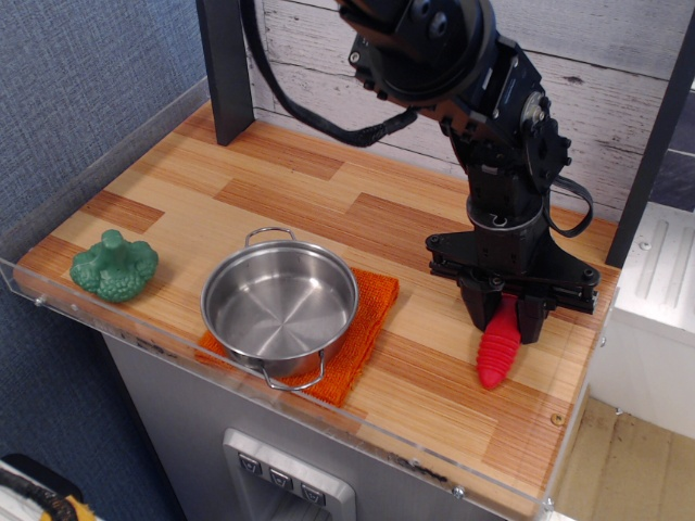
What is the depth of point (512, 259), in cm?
37.2
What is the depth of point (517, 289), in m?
0.399
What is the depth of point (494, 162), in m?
0.330
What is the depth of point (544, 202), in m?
0.379
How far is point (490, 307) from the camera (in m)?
0.434
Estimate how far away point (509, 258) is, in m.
0.372
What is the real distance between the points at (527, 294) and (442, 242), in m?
0.060
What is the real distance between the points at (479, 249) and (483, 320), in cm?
6.8
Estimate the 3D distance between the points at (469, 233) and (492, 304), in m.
0.057
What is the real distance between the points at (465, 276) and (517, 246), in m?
0.052
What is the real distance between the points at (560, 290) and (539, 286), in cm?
1.4
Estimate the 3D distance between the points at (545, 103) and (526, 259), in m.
0.099
